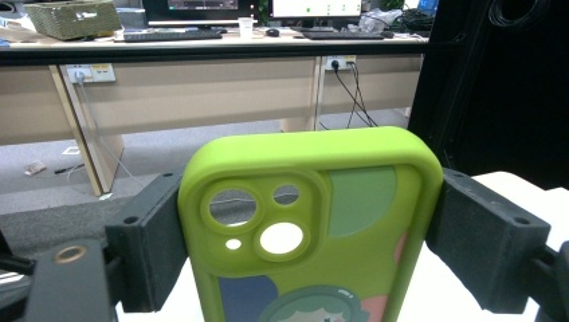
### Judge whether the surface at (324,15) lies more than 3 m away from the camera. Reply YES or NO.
NO

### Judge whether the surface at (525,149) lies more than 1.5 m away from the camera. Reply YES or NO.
NO

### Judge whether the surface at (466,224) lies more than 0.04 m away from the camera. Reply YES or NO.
YES

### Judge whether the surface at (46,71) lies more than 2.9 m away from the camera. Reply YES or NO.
NO

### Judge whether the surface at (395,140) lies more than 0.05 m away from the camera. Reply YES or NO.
YES

